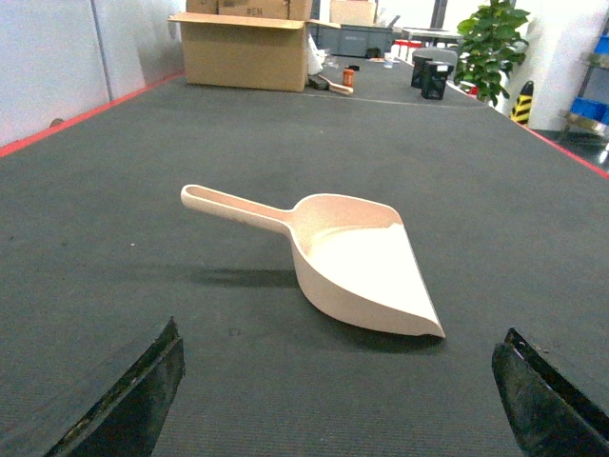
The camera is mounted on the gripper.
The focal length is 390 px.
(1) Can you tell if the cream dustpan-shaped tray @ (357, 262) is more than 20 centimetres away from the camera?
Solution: yes
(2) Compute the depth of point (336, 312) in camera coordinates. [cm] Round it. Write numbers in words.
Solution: thirty-nine centimetres
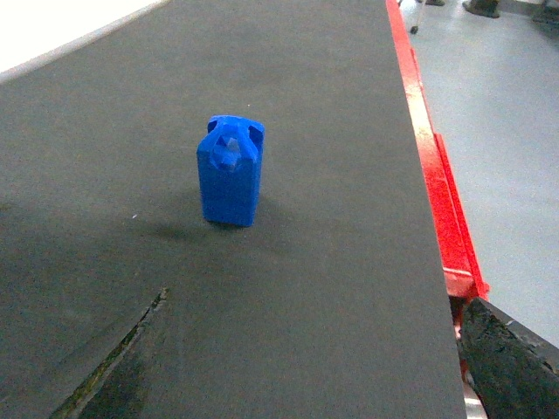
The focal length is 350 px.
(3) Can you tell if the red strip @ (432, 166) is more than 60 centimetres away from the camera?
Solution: no
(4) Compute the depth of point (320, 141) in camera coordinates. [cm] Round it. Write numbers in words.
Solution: forty-three centimetres
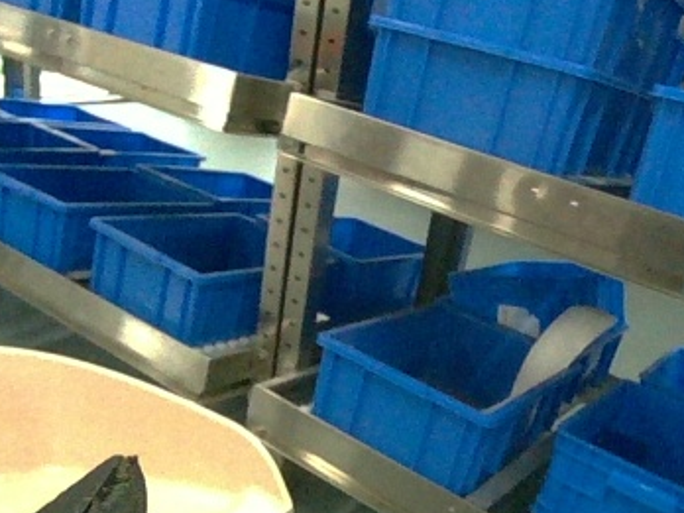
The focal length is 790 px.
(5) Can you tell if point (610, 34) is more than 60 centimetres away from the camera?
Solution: yes
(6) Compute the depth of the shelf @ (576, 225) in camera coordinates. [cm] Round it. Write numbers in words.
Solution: ninety-two centimetres
